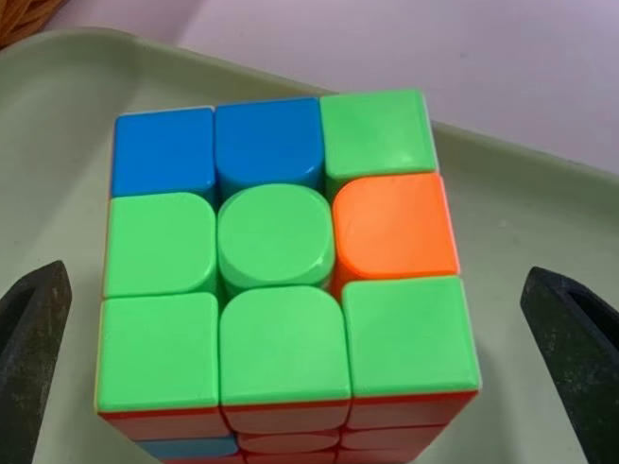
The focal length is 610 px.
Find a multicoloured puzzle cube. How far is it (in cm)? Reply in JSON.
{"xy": [271, 244], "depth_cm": 9.6}
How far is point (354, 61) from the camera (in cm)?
18.8
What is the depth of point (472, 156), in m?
0.162
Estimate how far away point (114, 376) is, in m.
0.090
